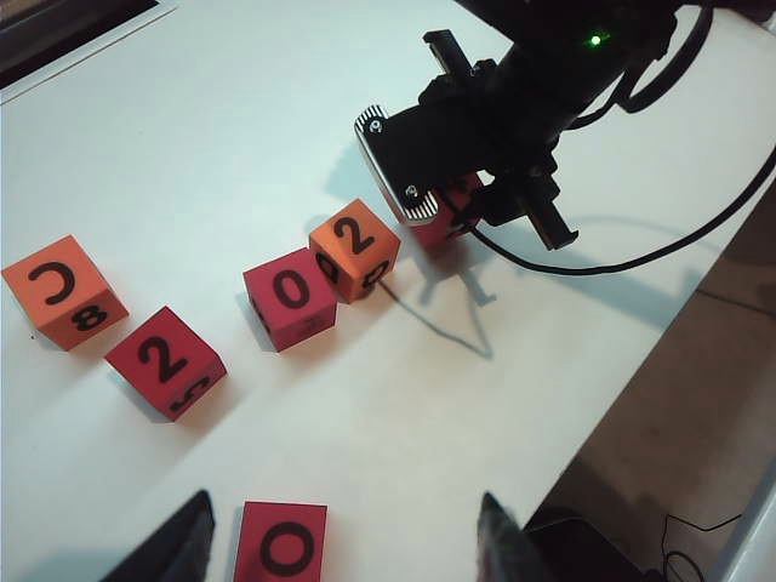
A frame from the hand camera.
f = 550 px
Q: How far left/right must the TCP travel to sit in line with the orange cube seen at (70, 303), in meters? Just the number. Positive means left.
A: 0.211
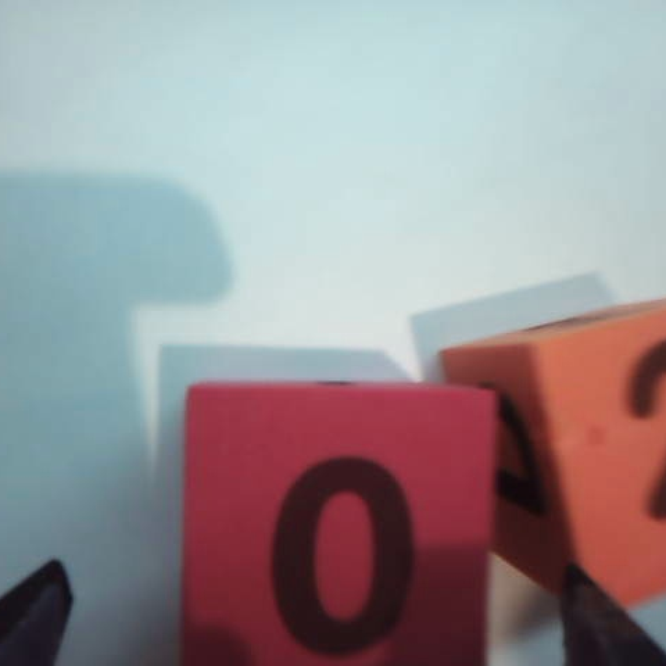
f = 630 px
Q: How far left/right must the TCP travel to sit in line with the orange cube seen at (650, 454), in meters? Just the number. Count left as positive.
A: -0.058
